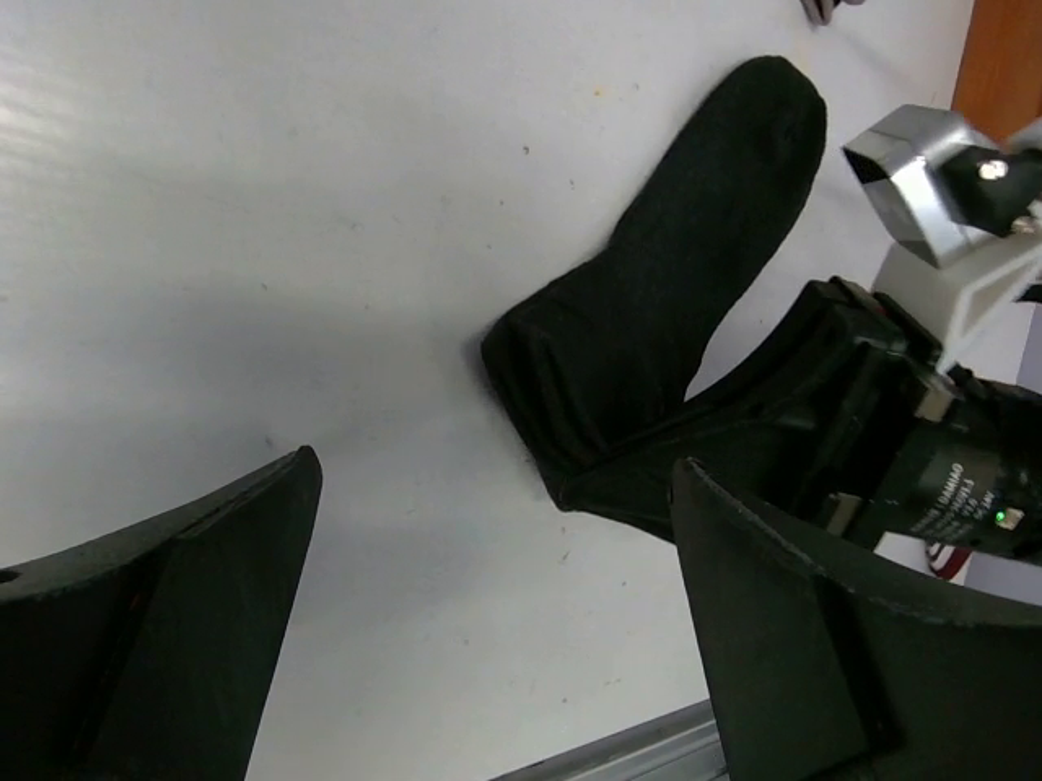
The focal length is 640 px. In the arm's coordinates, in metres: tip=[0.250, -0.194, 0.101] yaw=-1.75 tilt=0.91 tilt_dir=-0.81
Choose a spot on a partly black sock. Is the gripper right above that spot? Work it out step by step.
Partly black sock: pixel (591, 358)
Going straight down, the gripper lands at: (343, 403)
Offset right in the image ≈ 0.103 m
Offset up in the image ≈ 0.010 m
Image right, in the arm's axes = (cos(yaw), sin(yaw)) = (cos(-1.75), sin(-1.75)) = (-0.178, -0.984)
Image up, in the arm's axes = (-sin(yaw), cos(yaw)) = (0.984, -0.178)
Move = offset right × image right + offset up × image up = 0.103 × (-0.178, -0.984) + 0.010 × (0.984, -0.178) = (-0.008, -0.103) m
Target = tip + move = (0.250, -0.194) + (-0.008, -0.103) = (0.242, -0.297) m
Length of the move = √((-0.008)² + (-0.103)²) = 0.103 m
Lined up (within 0.02 m)? 0.103 ≥ 0.02, so no
